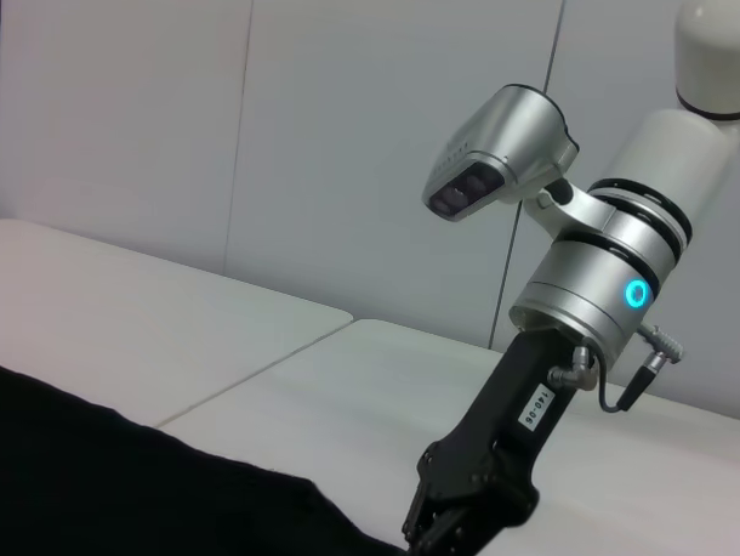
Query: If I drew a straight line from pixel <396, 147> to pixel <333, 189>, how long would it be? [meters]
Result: 0.099 m
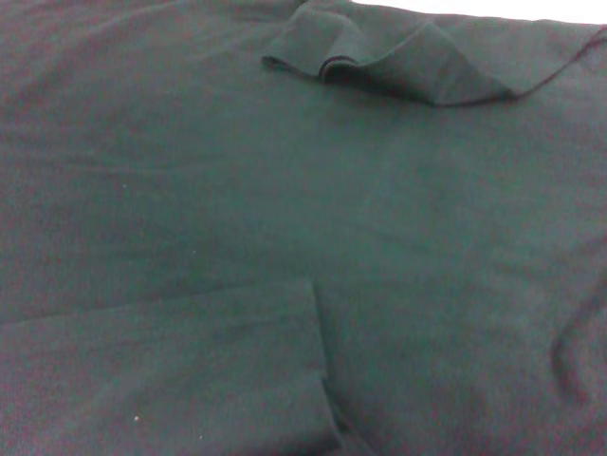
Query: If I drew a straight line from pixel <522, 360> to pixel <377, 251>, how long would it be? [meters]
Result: 0.082 m
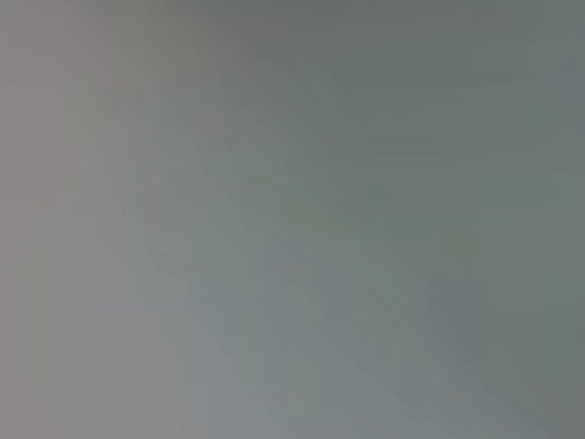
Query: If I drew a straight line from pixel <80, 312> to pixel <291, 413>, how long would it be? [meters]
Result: 0.114 m
